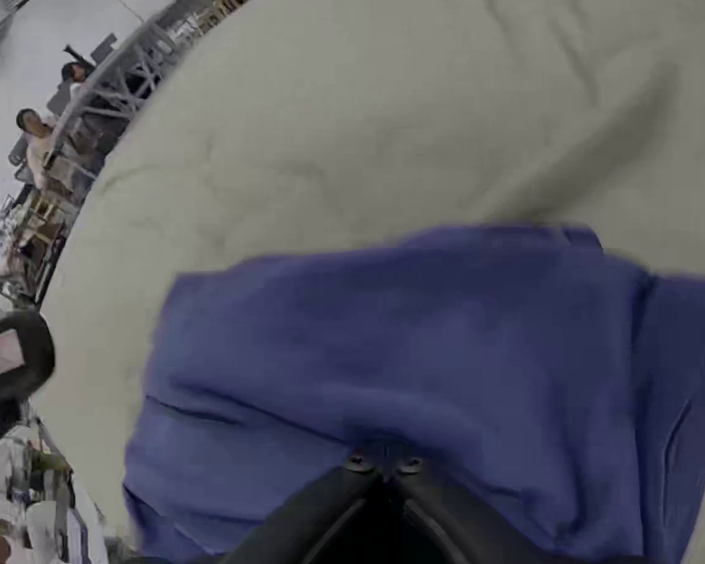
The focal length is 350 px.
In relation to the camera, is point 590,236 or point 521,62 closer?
point 590,236

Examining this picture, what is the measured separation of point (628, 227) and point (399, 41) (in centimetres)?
27.0

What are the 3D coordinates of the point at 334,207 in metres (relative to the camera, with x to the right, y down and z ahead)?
(-0.012, -0.047, 0.221)

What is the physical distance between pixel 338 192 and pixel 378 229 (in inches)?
1.93

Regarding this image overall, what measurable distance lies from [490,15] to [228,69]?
50.0 centimetres

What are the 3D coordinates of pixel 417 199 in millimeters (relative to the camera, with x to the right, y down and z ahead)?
(35, -46, 188)

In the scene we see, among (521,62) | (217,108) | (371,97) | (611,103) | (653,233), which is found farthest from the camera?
(217,108)

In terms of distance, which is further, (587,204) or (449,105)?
(449,105)

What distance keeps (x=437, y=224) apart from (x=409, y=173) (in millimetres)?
44

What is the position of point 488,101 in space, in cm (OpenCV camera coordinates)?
(8.3, -11.3, 19.0)

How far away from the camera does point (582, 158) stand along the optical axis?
142 mm

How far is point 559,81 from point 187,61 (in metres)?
1.272

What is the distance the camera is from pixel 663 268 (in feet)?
0.344

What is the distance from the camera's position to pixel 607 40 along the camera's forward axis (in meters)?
0.160

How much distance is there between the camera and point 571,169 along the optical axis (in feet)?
0.470

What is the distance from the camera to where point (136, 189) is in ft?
1.725

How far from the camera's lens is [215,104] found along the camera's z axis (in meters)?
0.477

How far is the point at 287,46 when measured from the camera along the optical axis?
0.437 meters

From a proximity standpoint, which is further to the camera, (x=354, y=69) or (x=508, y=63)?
(x=354, y=69)

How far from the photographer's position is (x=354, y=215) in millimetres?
209

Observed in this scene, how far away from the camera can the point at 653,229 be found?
0.366 ft

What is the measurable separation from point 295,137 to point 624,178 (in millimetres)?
250

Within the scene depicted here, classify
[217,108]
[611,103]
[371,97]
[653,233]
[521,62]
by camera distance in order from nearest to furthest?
[653,233], [611,103], [521,62], [371,97], [217,108]
